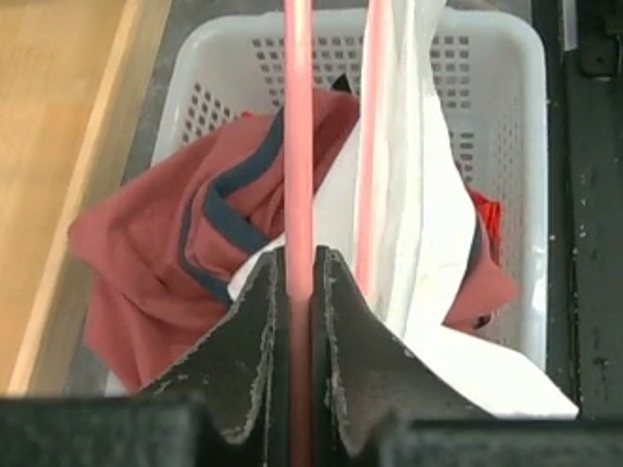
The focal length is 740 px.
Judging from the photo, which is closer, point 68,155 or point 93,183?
point 93,183

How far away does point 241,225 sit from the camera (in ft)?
1.446

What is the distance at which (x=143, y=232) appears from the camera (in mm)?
476

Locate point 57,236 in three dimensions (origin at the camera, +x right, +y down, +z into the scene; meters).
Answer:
(-0.200, 0.002, 0.582)

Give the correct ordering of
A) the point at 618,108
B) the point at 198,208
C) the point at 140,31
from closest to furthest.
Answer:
the point at 198,208
the point at 618,108
the point at 140,31

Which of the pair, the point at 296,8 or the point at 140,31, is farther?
the point at 140,31

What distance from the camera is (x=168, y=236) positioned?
47.5cm

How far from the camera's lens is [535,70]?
482 millimetres

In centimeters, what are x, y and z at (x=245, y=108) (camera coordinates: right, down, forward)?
(-5.4, -10.3, 60.2)

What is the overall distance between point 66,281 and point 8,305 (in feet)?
0.260

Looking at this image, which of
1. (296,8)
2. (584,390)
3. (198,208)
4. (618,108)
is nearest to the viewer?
(296,8)

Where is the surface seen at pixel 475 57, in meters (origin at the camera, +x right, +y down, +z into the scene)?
(0.119, -0.128, 0.527)

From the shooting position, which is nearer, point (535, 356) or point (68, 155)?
point (535, 356)

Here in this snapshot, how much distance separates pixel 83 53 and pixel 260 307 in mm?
646

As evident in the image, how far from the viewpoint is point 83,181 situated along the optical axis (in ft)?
1.947

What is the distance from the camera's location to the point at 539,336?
42.9 centimetres

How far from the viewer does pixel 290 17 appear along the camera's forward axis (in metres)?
0.110

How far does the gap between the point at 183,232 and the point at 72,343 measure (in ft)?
0.656

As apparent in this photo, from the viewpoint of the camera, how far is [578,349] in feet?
1.719

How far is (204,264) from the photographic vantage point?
45.1 centimetres

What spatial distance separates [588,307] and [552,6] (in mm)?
259

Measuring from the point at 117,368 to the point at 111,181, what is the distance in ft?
0.716

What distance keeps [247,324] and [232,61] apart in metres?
0.487
